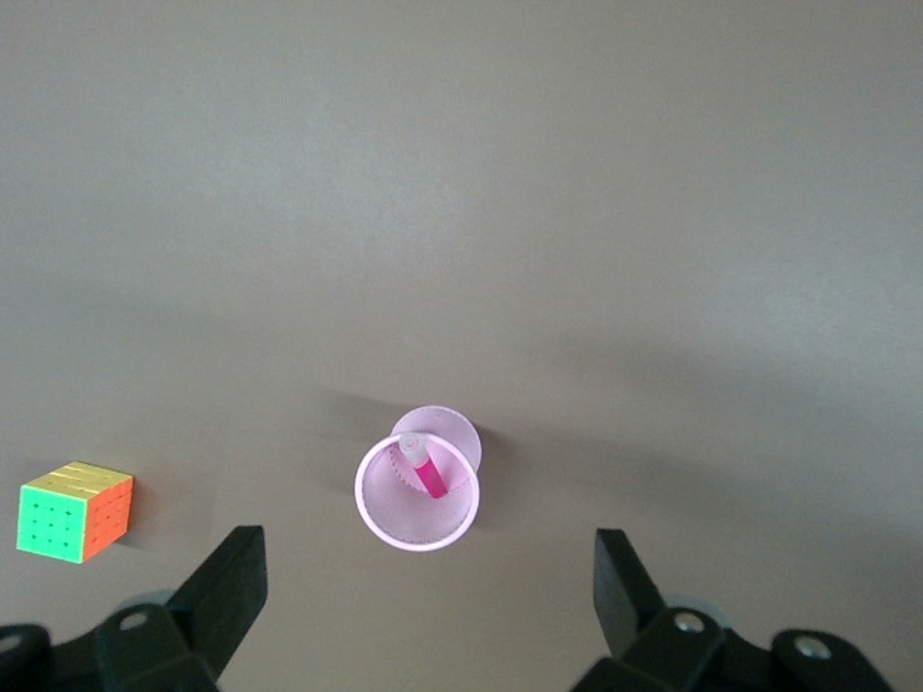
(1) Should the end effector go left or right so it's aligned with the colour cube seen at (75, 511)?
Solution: left
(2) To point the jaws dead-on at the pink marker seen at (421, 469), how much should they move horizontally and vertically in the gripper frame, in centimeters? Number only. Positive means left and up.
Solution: (2.2, -4.5)
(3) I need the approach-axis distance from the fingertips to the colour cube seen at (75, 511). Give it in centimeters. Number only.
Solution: 29.4
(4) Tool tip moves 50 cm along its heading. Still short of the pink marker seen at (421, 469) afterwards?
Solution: Nope
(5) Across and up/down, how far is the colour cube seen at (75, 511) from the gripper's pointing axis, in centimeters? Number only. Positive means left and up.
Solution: (31.8, -9.8)
